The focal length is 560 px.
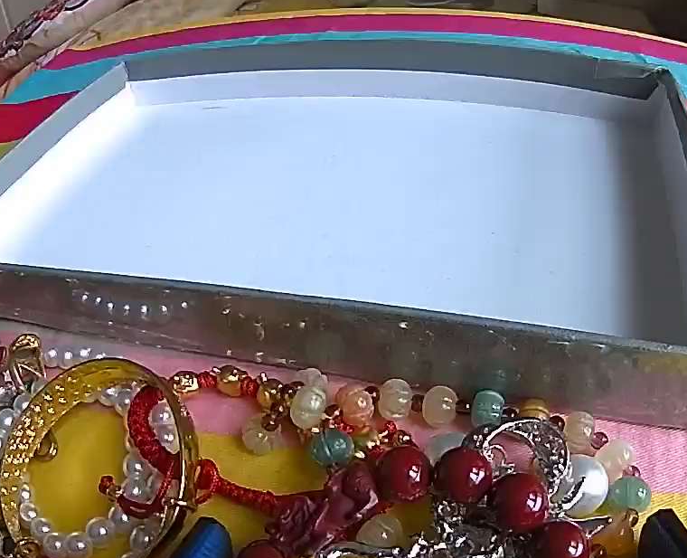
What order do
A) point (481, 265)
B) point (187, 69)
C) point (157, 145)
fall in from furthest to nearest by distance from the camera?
point (187, 69) → point (157, 145) → point (481, 265)

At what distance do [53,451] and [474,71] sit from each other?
0.226 metres

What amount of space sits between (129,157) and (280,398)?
17.9 cm

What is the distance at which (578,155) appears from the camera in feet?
0.686

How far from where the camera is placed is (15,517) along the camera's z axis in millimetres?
118

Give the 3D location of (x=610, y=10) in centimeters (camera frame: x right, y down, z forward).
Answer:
(45.4, -51.6, 85.4)

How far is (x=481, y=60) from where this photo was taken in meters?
0.239

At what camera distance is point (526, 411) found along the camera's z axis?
12.2 centimetres

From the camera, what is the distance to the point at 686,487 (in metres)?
0.107

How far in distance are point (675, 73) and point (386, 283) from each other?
0.256 meters

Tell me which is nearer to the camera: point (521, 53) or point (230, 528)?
point (230, 528)

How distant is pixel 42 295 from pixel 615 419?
0.172 meters

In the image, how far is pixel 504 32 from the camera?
338 mm

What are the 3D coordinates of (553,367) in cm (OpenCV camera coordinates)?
(4.6, 1.9, 11.5)

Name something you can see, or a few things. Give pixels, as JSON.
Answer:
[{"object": "pastel bead strand", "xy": [379, 405]}]

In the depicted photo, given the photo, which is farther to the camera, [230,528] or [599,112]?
[599,112]

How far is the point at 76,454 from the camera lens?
0.141 metres

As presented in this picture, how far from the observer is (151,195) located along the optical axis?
226mm
